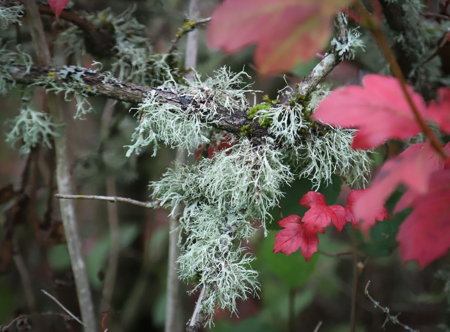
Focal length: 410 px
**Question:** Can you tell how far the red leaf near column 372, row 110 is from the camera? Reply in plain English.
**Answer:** The image puts the red leaf near column 372, row 110 at a depth of 18.7 cm.

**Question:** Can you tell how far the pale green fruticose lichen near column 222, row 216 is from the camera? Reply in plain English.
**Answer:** Along the camera's viewing axis, the pale green fruticose lichen near column 222, row 216 is 26.4 cm out.

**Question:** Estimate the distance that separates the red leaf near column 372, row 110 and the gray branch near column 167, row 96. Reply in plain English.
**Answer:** A straight line from the red leaf near column 372, row 110 to the gray branch near column 167, row 96 would be 13.1 cm long.

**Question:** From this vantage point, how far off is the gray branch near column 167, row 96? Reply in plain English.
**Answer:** From the viewpoint of this photo, the gray branch near column 167, row 96 is 26.4 cm away.

